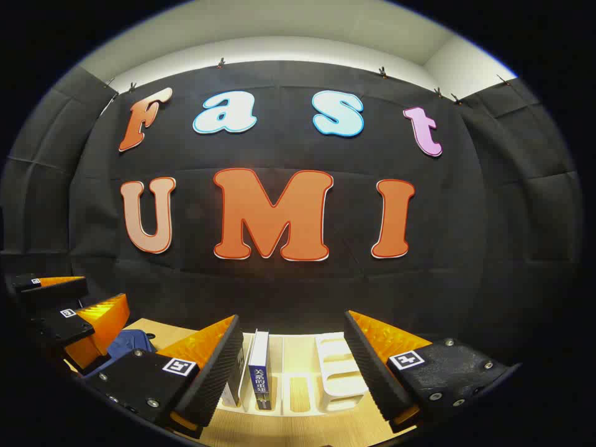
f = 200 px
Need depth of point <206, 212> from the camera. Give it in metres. 0.62 metres.
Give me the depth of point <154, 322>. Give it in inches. 24 inches.
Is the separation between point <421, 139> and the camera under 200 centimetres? Yes.
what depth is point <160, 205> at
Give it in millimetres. 600 millimetres.
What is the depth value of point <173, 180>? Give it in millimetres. 598 millimetres.
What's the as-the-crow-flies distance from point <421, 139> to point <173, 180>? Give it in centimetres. 102 centimetres.
